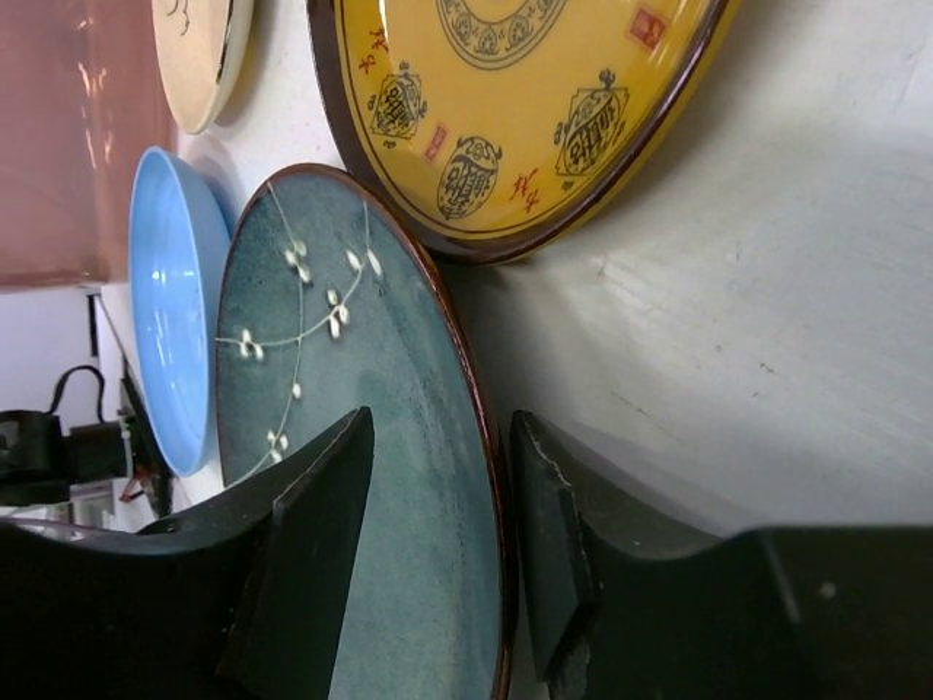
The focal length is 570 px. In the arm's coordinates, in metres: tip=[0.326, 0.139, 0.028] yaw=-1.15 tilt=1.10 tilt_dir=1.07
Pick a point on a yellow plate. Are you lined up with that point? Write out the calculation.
Yellow plate: pixel (493, 115)
Going straight down, the gripper lands at: (454, 420)
Error right in the image: about 0.008 m
Error up in the image: about 0.077 m
Image right, in the arm's axes = (cos(yaw), sin(yaw)) = (cos(-1.15), sin(-1.15)) = (0.408, -0.913)
Image up, in the arm's axes = (-sin(yaw), cos(yaw)) = (0.913, 0.408)
Move = error right * image right + error up * image up = 0.008 * (0.408, -0.913) + 0.077 * (0.913, 0.408) = (0.074, 0.024) m
Goal = tip + move = (0.326, 0.139) + (0.074, 0.024) = (0.400, 0.163) m
Length of the move = sqrt(0.074^2 + 0.024^2) = 0.078 m
Lined up (within 0.02 m)? 0.078 >= 0.02, so no
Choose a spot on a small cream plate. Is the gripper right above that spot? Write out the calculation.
Small cream plate: pixel (201, 35)
Going straight down, the gripper lands at: (454, 420)
Error right in the image: about -0.228 m
Error up in the image: about 0.176 m
Image right, in the arm's axes = (cos(yaw), sin(yaw)) = (cos(-1.15), sin(-1.15)) = (0.408, -0.913)
Image up, in the arm's axes = (-sin(yaw), cos(yaw)) = (0.913, 0.408)
Move = error right * image right + error up * image up = -0.228 * (0.408, -0.913) + 0.176 * (0.913, 0.408) = (0.068, 0.280) m
Goal = tip + move = (0.326, 0.139) + (0.068, 0.280) = (0.394, 0.419) m
Length of the move = sqrt(0.068^2 + 0.280^2) = 0.288 m
Lined up (within 0.02 m)? 0.288 >= 0.02, so no
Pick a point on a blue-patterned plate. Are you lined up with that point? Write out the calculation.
Blue-patterned plate: pixel (336, 324)
Going straight down, the gripper lands at: (454, 420)
Error right in the image: about -0.074 m
Error up in the image: about 0.022 m
Image right, in the arm's axes = (cos(yaw), sin(yaw)) = (cos(-1.15), sin(-1.15)) = (0.408, -0.913)
Image up, in the arm's axes = (-sin(yaw), cos(yaw)) = (0.913, 0.408)
Move = error right * image right + error up * image up = -0.074 * (0.408, -0.913) + 0.022 * (0.913, 0.408) = (-0.010, 0.077) m
Goal = tip + move = (0.326, 0.139) + (-0.010, 0.077) = (0.316, 0.216) m
Length of the move = sqrt((-0.010)^2 + 0.077^2) = 0.078 m
Lined up (within 0.02 m)? 0.078 >= 0.02, so no
